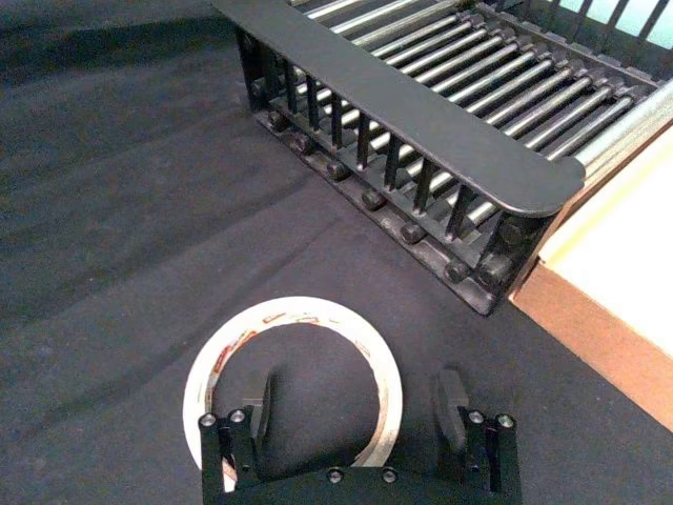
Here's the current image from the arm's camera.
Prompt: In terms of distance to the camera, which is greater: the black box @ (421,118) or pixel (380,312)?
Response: Pixel (380,312) is deeper.

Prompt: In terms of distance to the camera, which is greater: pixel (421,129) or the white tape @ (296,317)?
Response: The white tape @ (296,317) is deeper.

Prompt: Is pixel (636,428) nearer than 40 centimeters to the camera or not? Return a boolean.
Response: True

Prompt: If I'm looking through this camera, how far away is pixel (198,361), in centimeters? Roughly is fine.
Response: That's 19 centimeters.

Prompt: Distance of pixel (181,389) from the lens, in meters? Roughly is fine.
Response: It's roughly 0.19 meters from the lens.

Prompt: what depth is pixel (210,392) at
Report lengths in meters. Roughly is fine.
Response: The depth is 0.18 meters.

